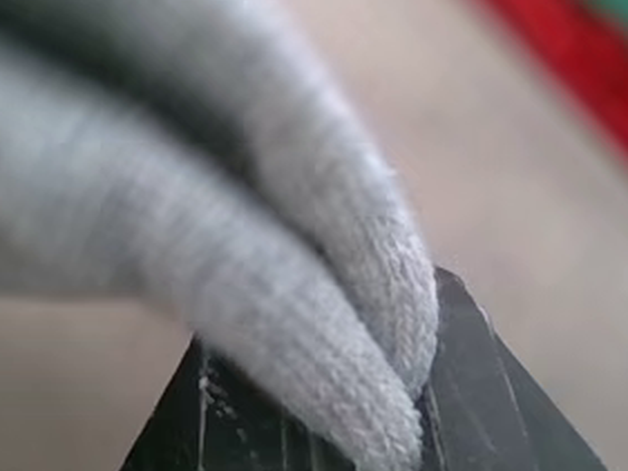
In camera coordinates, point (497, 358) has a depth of 7.0 cm.
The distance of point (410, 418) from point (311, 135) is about 2.2 cm.
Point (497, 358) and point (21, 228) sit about 3.7 cm from each other.
